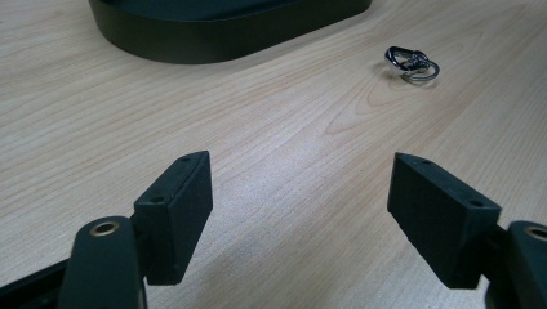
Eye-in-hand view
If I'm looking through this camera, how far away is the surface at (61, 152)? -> About 14.0 cm
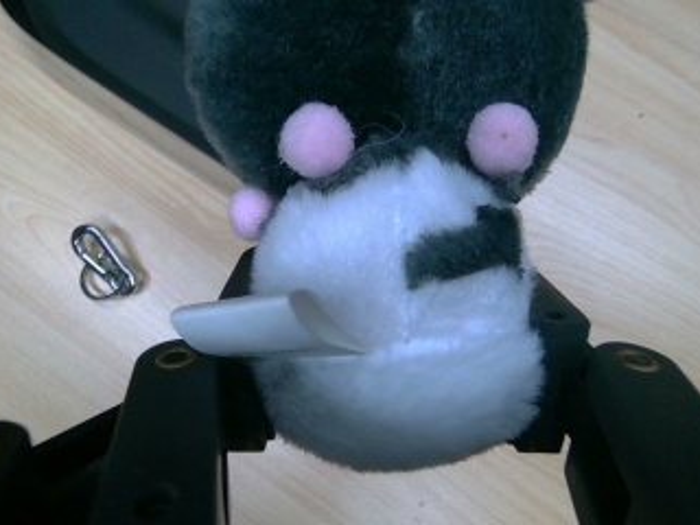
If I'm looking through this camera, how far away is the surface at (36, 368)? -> About 27.9 cm
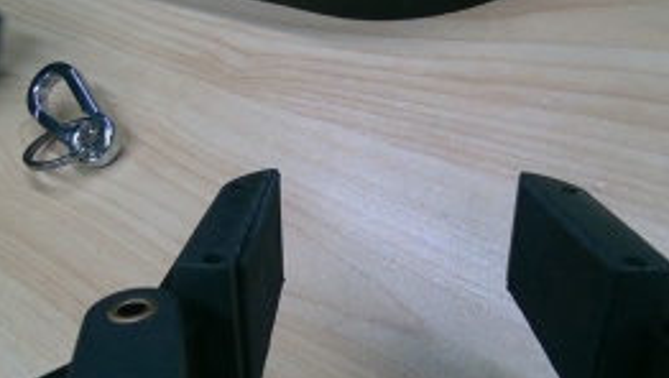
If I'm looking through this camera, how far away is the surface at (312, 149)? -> About 17.5 cm
